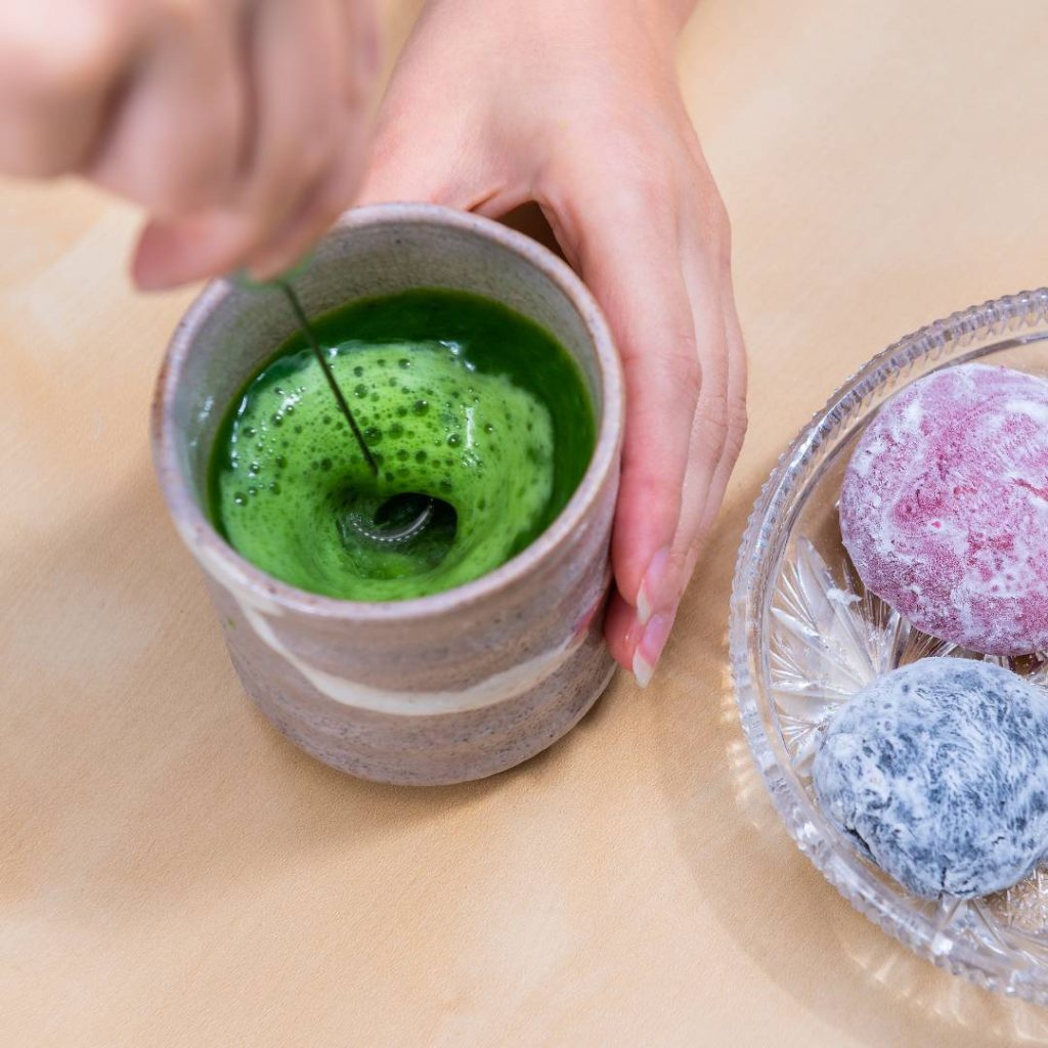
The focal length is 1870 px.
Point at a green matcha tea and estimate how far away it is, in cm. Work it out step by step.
Pixel: (421, 437)
Opposite edges: (213, 513), (580, 384)
Size in pixels = sqrt((580 - 213)^2 + (513 - 384)^2) = 389 px
Real size ≈ 7.4 cm
Depth = focal length * real size / size in pixels = 1870 * 7.4 / 389 = 35.6 cm
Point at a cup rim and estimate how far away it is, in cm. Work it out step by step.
Pixel: (444, 598)
Opposite edges: (176, 526), (612, 342)
Size in pixels = sqrt((612 - 176)^2 + (526 - 342)^2) = 473 px
Real size ≈ 7.8 cm
Depth = focal length * real size / size in pixels = 1870 * 7.8 / 473 = 30.8 cm
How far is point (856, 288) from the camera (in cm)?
44.5
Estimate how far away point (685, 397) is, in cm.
36.1
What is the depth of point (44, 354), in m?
0.442
